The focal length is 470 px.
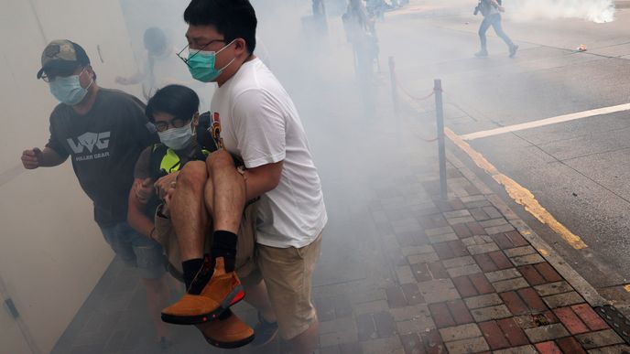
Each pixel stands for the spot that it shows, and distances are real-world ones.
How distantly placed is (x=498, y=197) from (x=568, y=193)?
67cm

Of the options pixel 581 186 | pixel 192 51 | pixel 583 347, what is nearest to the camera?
pixel 192 51

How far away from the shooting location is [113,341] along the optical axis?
3.44 meters

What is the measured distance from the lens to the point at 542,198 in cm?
455

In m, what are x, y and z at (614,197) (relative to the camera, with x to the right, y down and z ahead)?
(2.80, 0.19, 4.34)

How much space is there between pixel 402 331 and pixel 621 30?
11668mm

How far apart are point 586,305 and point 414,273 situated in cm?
115

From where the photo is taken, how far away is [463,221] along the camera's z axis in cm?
418

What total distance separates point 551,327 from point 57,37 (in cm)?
419

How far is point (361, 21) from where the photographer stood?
7.52 m

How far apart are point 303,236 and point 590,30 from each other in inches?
506

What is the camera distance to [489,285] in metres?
3.32

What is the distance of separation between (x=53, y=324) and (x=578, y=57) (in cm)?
1019

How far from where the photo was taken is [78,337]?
140 inches

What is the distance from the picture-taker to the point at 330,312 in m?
3.34

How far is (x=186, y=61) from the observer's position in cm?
217

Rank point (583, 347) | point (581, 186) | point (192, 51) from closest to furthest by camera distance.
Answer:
point (192, 51) → point (583, 347) → point (581, 186)

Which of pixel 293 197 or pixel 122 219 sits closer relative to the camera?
pixel 293 197

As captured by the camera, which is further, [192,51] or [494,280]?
[494,280]

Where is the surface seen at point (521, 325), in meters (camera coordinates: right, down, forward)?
(1.30, 0.93, 2.92)

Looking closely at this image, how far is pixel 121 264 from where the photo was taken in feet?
14.3

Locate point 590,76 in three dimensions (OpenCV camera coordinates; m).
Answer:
(4.77, -1.75, 8.07)

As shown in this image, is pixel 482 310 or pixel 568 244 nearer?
pixel 482 310
